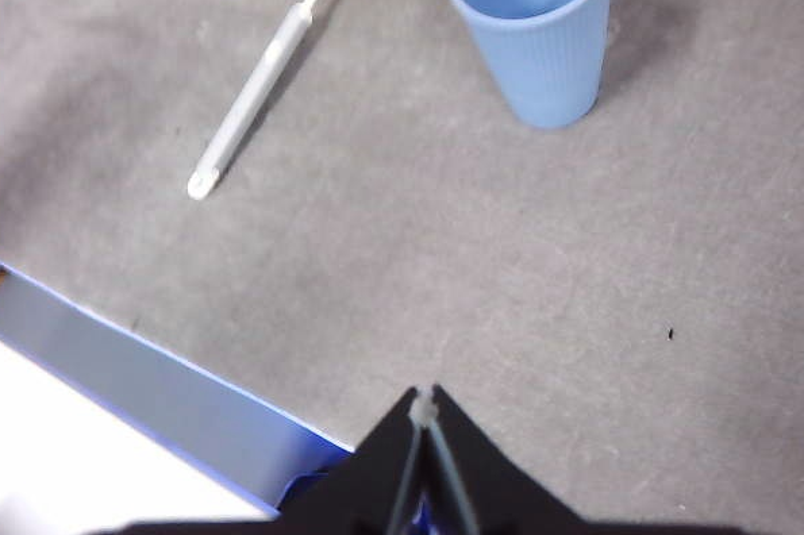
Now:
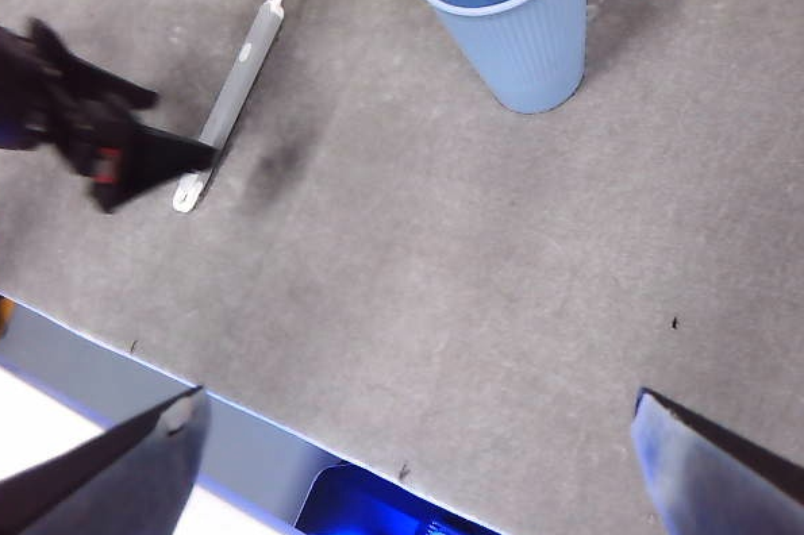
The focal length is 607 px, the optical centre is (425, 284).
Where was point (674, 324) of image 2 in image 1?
[671, 335]
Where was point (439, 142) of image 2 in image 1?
[455, 149]
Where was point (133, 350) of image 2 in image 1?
[134, 328]
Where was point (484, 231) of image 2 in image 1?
[493, 236]
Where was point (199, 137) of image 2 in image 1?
[219, 127]
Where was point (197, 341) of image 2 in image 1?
[201, 323]
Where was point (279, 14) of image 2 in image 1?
[307, 17]
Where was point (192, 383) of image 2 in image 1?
[192, 363]
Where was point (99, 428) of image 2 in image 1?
[92, 403]
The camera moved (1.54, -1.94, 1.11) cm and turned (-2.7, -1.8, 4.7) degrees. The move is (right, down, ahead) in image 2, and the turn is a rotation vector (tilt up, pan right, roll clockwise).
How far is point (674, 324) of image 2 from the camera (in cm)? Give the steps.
In image 1: (671, 335)
Lens distortion: small
With the camera's turn undone = (671, 335) rotated by (2.7, 1.8, -4.7) degrees = (695, 285)
Disparity in y = 285 - 324 = -39 px
Pixels from centre = 285 - 284 = 1 px
Depth = (focal length × move down - pixels from centre × move ahead) / disparity = (607 × (-1.94) - 1 × 1.11) / (-39) = (-1177.58 - 1.11) / (-39) = -1178.69 / (-39) = 30.2 cm
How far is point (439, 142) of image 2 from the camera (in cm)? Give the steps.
In image 1: (455, 149)
Lens distortion: small
With the camera's turn undone = (455, 149) rotated by (2.7, 1.8, -4.7) degrees = (462, 116)
Disparity in y = 116 - 142 = -26 px
Pixels from centre = 116 - 284 = -168 px
Depth = (focal length × move down - pixels from centre × move ahead) / disparity = (607 × (-1.94) - (-168) × 1.11) / (-26) = (-1177.58 - (-186.48)) / (-26) = -991.1 / (-26) = 38.1 cm
